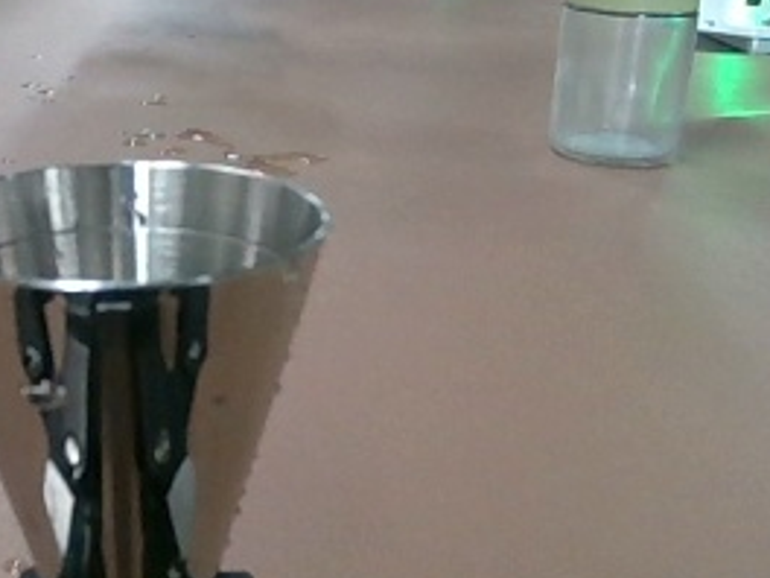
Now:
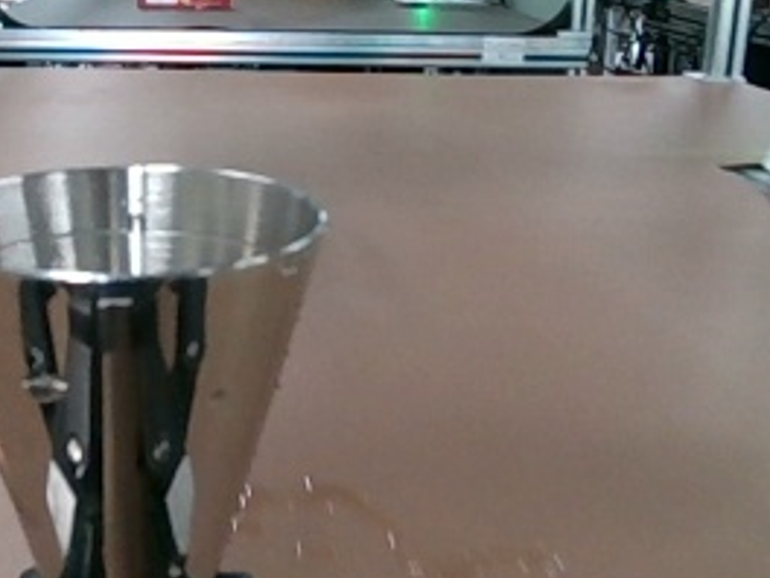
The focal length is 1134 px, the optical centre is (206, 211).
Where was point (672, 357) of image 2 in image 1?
[478, 98]
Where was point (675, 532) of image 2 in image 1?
[409, 153]
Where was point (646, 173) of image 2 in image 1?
[552, 25]
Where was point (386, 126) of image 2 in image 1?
out of view
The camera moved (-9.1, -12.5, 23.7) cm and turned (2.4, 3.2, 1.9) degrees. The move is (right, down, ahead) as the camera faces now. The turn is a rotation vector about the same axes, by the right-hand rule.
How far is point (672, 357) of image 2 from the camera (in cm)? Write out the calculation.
In image 1: (478, 98)
Lens distortion: small
Without the rotation = (478, 98) rotated by (-2.4, -3.2, -1.9) degrees = (408, 139)
Shift in x = 408 − 672 = -264 px
Pixels from centre = 408 − 206 = 202 px
Depth = (focal length × move right − pixels from centre × move ahead) / shift = (1134 × (-9.1) − 202 × 23.7) / (-264) = (-10319.4 − 4787.4) / (-264) = -15106.8 / (-264) = 57.2 cm
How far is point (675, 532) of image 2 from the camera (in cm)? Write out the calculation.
In image 1: (409, 153)
Lens distortion: small
Without the rotation = (409, 153) rotated by (-2.4, -3.2, -1.9) degrees = (343, 195)
Shift in y = 195 − 532 = -337 px
Pixels from centre = 195 − 211 = -16 px
Depth = (focal length × move down − pixels from centre × move ahead) / shift = (1134 × (-12.5) − (-16) × 23.7) / (-337) = (-14175 − (-379.2)) / (-337) = -13795.8 / (-337) = 40.9 cm
